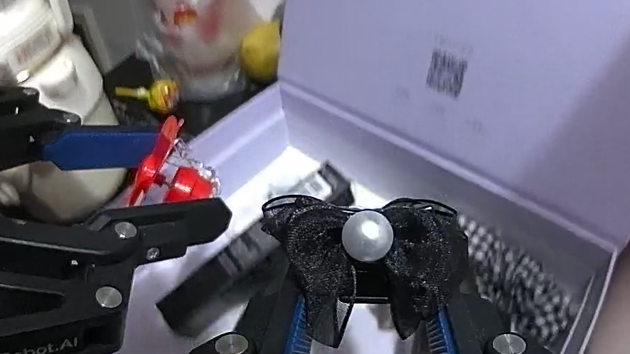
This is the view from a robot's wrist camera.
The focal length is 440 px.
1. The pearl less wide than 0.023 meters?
Yep.
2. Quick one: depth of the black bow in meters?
0.094
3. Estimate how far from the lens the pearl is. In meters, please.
0.092
